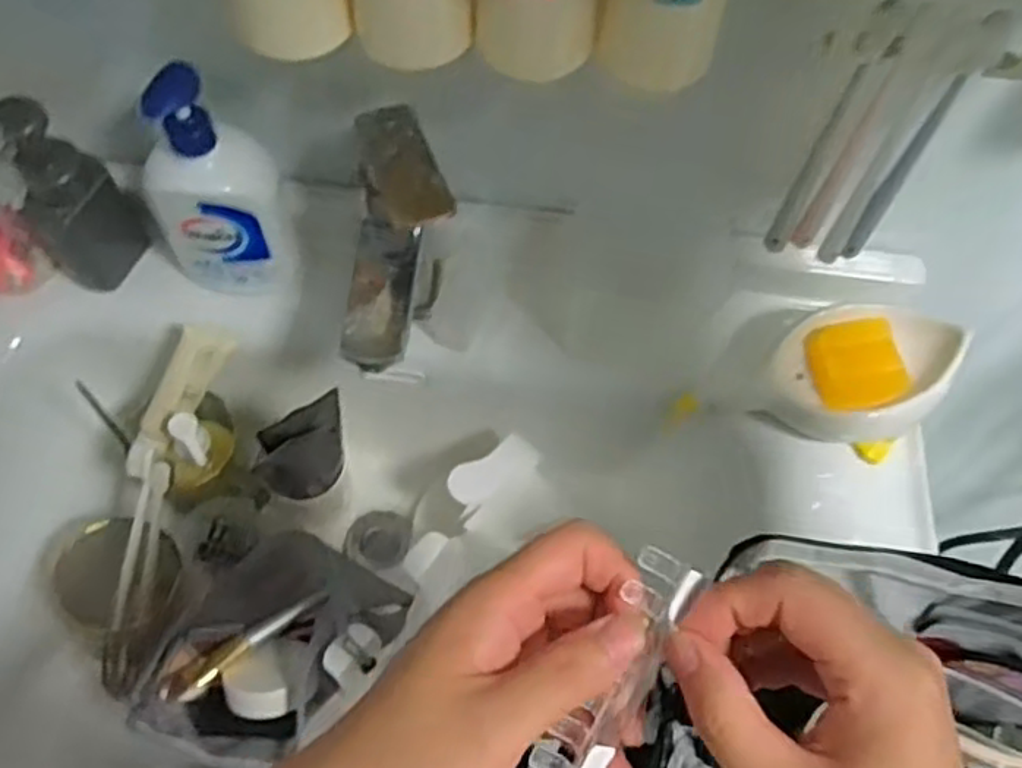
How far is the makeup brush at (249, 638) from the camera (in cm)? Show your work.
Edge pixels: (162, 699), (326, 592)
Physical size across the line of sight ≈ 14.4 cm
Size in the image = sqrt((326 - 162)^2 + (699 - 592)^2) = 196 px
Focal length ≈ 850 px
Depth = focal length * physical size / size in the image = 850 * 14.4 / 196 = 62.4 cm
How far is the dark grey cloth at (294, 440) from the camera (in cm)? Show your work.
Edge pixels: (314, 400), (314, 498)
Physical size across the line of sight ≈ 6.7 cm
Size in the image = 498 - 400 = 98 px
Depth = focal length * physical size / size in the image = 850 * 6.7 / 98 = 58.1 cm
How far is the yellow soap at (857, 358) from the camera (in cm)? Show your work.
Edge pixels: (806, 363), (905, 363)
Physical size across the line of sight ≈ 7.0 cm
Size in the image = 905 - 806 = 99 px
Depth = focal length * physical size / size in the image = 850 * 7.0 / 99 = 60.1 cm
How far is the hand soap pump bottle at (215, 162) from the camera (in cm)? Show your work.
Edge pixels: (154, 75), (267, 290)
Physical size across the line of sight ≈ 16.8 cm
Size in the image = sqrt((267 - 154)^2 + (290 - 75)^2) = 243 px
Depth = focal length * physical size / size in the image = 850 * 16.8 / 243 = 58.8 cm
